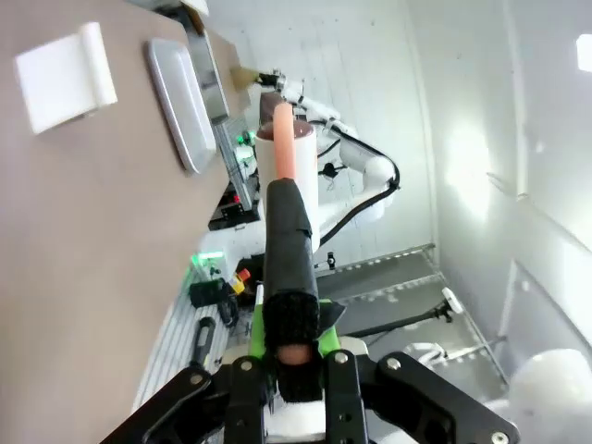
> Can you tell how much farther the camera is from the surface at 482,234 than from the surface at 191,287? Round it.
By about 2.1 m.
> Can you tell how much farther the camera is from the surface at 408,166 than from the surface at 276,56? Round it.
By about 0.6 m.
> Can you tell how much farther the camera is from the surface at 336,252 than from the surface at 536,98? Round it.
By about 2.9 m.
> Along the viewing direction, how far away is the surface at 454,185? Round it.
Its depth is about 3.6 m.
